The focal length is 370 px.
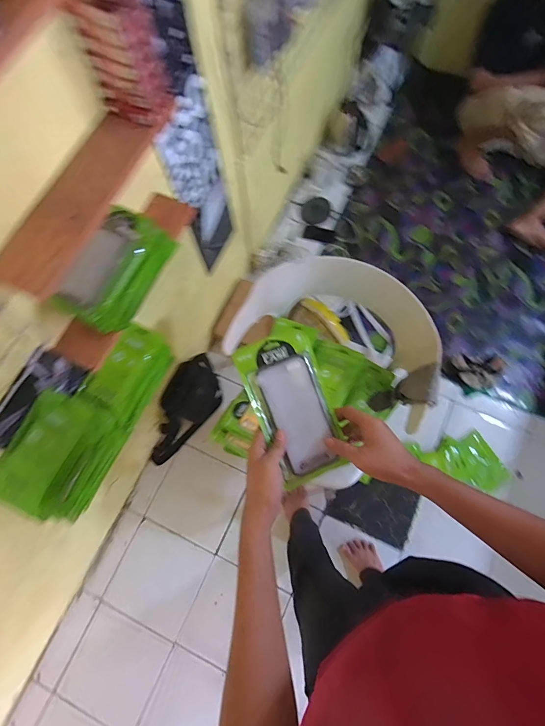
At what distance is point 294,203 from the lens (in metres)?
1.708

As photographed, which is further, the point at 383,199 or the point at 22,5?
the point at 383,199

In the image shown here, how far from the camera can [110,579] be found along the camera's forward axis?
1.313m

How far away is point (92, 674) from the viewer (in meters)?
1.207

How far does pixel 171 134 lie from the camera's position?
783 mm

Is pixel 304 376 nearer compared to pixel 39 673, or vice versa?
pixel 304 376

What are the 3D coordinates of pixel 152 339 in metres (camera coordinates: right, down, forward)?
(-0.287, -0.057, 0.894)

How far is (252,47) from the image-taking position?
2.836ft

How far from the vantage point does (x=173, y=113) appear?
0.769 meters

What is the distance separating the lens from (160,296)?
113.3cm

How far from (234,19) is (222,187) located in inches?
14.66

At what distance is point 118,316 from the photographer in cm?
67.0

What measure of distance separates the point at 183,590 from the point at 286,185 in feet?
5.489

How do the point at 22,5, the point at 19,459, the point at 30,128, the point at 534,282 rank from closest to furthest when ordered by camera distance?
1. the point at 22,5
2. the point at 30,128
3. the point at 19,459
4. the point at 534,282

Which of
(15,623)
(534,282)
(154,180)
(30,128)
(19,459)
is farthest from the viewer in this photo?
(534,282)

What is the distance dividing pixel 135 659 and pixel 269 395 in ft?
4.129

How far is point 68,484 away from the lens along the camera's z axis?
30.03 inches

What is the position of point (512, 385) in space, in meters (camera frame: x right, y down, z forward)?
(0.949, 0.089, 1.470)

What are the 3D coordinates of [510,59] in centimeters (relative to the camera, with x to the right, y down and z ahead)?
(94.4, -120.7, 147.7)

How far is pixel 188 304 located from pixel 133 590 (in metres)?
1.016

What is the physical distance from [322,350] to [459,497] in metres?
0.573

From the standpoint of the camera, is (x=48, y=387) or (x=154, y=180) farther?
(x=154, y=180)

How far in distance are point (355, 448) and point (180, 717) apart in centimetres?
125.5
